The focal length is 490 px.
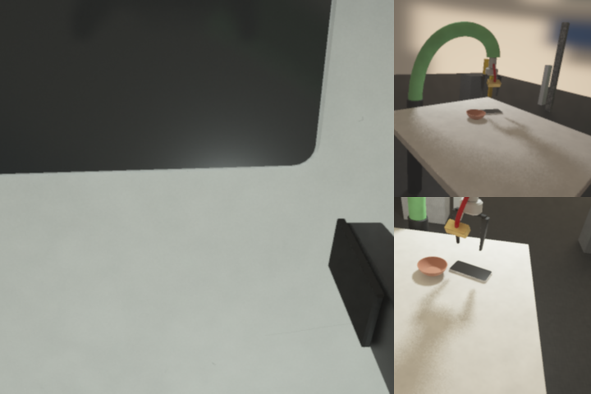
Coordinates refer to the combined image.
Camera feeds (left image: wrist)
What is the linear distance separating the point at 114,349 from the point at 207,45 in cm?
15.7

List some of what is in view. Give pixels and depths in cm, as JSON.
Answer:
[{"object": "phone", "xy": [114, 83], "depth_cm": 16.5}]

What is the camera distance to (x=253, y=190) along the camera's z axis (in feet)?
0.647

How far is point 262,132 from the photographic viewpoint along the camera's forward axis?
176 mm

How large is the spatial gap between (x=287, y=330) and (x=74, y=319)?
102 millimetres

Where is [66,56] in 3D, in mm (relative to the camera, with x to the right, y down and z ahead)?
(-43, -46, 160)

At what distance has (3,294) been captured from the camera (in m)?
0.223

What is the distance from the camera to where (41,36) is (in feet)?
0.515

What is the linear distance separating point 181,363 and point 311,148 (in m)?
0.133

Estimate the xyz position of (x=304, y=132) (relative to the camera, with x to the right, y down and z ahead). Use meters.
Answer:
(0.038, -0.023, 0.176)

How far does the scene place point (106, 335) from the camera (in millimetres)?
237

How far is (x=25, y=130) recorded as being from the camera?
6.82 inches

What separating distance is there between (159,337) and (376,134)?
136 millimetres

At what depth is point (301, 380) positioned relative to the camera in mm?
257

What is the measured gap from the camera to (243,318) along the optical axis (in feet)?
0.765
